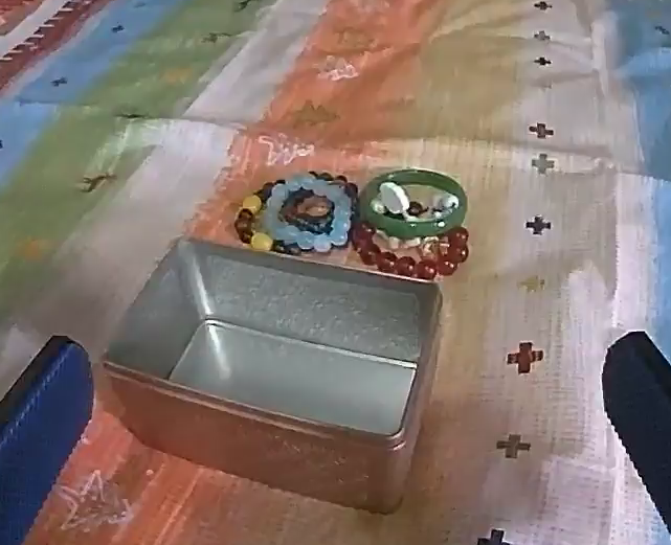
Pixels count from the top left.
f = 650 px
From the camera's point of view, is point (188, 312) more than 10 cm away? Yes.
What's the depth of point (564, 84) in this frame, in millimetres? 522 mm.
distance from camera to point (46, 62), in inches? 24.1 in.
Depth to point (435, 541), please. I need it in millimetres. 270 mm.
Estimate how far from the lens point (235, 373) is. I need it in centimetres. 34.4 cm.
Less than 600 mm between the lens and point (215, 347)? Yes.
